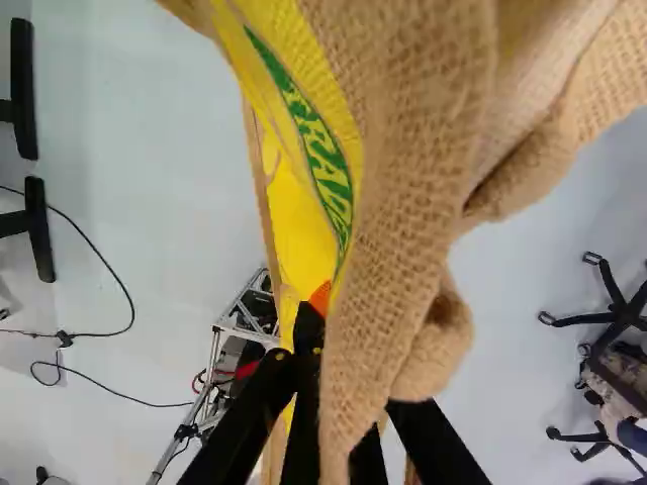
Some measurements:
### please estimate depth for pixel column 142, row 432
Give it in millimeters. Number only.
1767

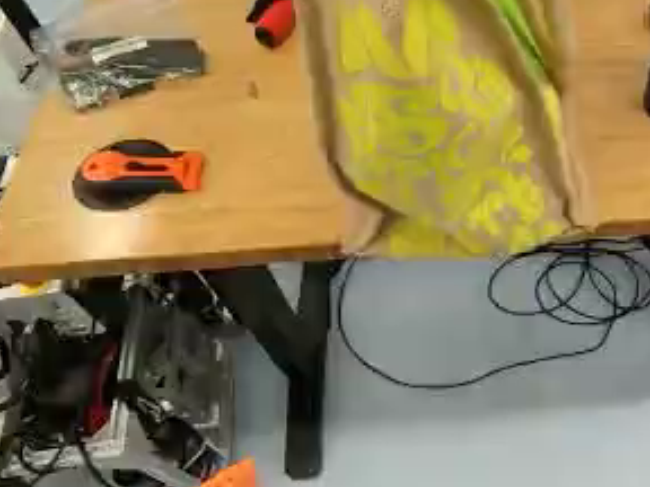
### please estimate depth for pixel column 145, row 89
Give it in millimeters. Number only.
671

